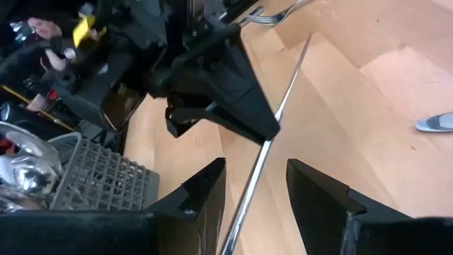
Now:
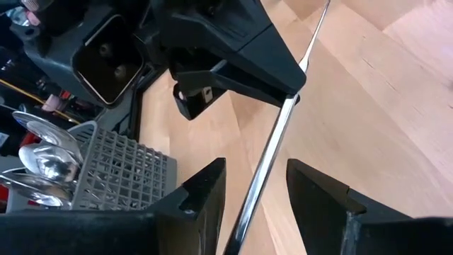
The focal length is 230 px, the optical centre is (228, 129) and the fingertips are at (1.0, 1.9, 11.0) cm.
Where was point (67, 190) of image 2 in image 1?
[43, 202]
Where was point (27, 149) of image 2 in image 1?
[5, 159]
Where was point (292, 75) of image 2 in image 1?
[270, 126]
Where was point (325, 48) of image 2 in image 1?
[308, 80]
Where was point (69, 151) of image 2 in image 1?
[49, 162]
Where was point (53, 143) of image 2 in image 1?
[33, 154]
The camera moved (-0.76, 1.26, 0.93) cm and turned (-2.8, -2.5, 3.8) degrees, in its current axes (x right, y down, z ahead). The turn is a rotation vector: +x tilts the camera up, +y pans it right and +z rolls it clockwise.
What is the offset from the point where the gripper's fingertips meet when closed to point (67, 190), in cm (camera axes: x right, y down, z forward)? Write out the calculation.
In image 1: (43, 202)
Lens distortion: small
Corrected for the turn = (43, 202) rotated by (2.8, 2.5, -3.8) degrees = (66, 199)
Disparity in y = 199 - 190 = 9 px, too small to triangulate
Estimated depth ~ 22.7 cm
Right of the camera ~ -16.1 cm
Down from the camera ~ 6.0 cm
Offset = (right, down, depth) - fingertips = (-16.1, 6.0, 22.7) - (1.0, 1.9, 11.0) = (-17.1, 4.1, 11.7) cm
Between the fingers? no
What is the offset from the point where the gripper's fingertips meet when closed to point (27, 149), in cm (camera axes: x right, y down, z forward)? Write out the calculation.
In image 1: (5, 159)
Lens distortion: small, but there's too little parallax to triangulate reliably
Estimated depth ~ 23.4 cm
Right of the camera ~ -20.8 cm
Down from the camera ~ 2.0 cm
Offset = (right, down, depth) - fingertips = (-20.8, 2.0, 23.4) - (1.0, 1.9, 11.0) = (-21.8, 0.1, 12.4) cm
Between the fingers? no
